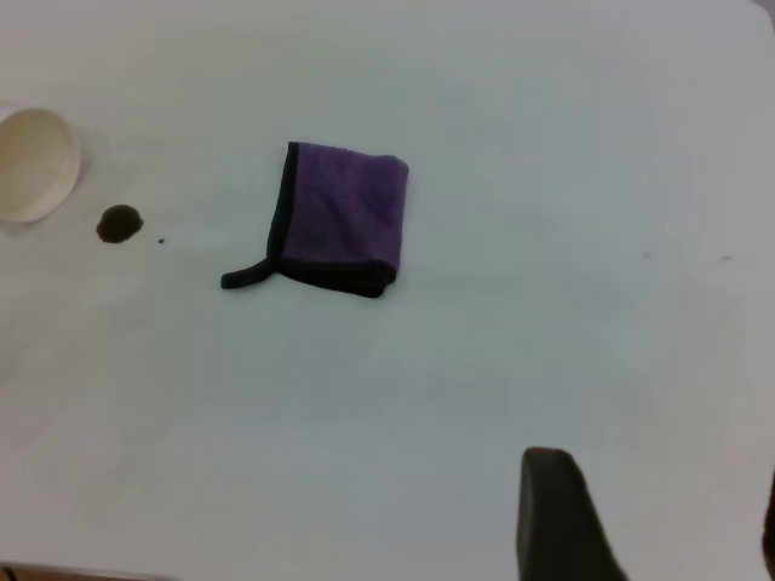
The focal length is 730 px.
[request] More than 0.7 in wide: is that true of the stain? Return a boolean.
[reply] True
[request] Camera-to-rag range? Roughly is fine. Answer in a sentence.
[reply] Looking through the camera, the rag is about 23 in away.
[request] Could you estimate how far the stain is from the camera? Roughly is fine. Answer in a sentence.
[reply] The photo places the stain at a depth of 23 in.
